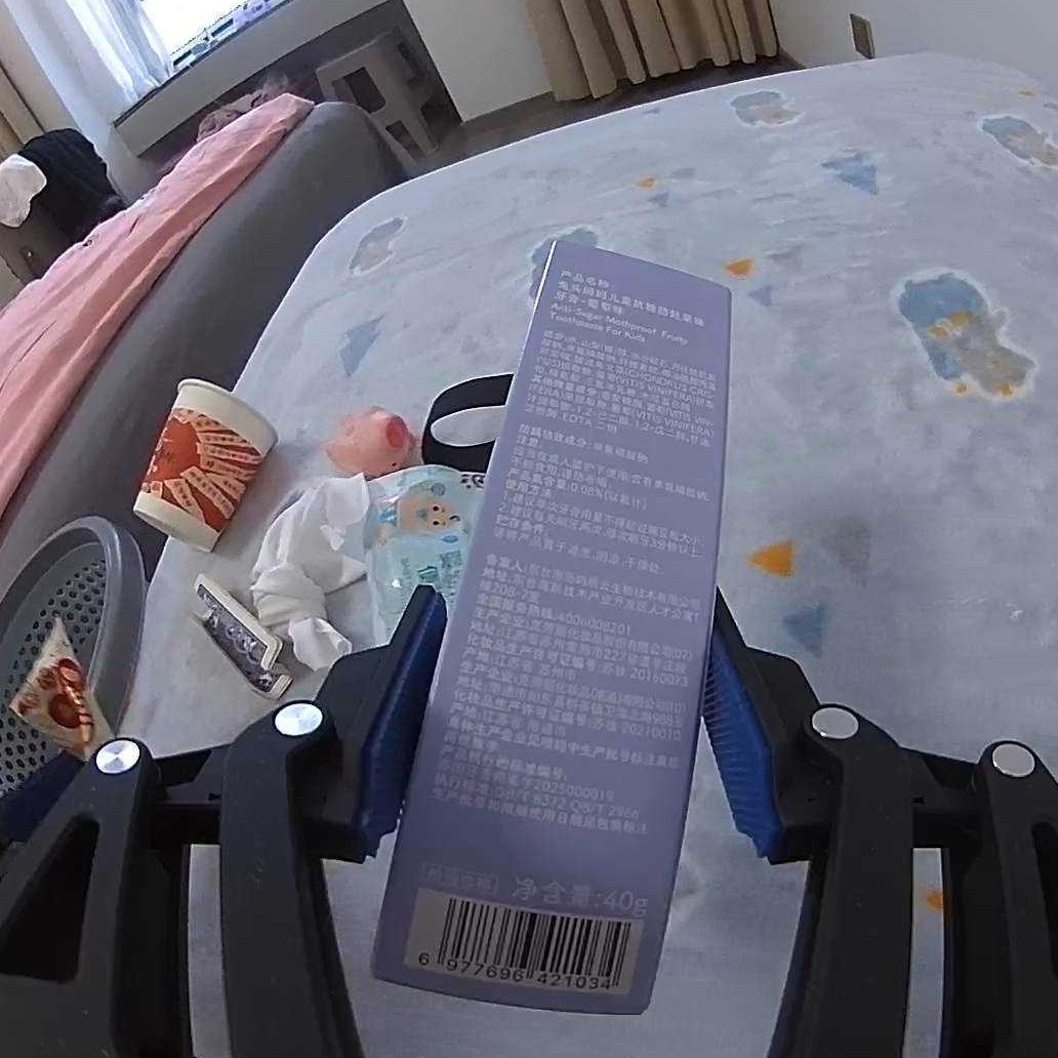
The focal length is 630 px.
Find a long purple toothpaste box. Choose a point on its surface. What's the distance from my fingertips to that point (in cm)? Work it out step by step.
Where the fingertips would meet: pixel (572, 617), depth ≈ 12.9 cm
Long purple toothpaste box: pixel (567, 578), depth ≈ 10.1 cm
Ahead = object depth - fingertip depth = 10.1 - 12.9 = -2.8 cm
Right of the fingertips ≈ -0.1 cm
Down from the fingertips ≈ -1.5 cm
Total distance = √(ahead² + right² + down²) = √((-2.8)² + (-0.1)² + (-1.5)²) = 3.2 cm
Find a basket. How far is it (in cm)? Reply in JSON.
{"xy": [126, 578], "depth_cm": 31.6}
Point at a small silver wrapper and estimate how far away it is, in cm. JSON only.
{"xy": [244, 640], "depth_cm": 24.9}
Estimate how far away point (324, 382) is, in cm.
38.9
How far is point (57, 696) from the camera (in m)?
0.160
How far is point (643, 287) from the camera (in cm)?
13.6
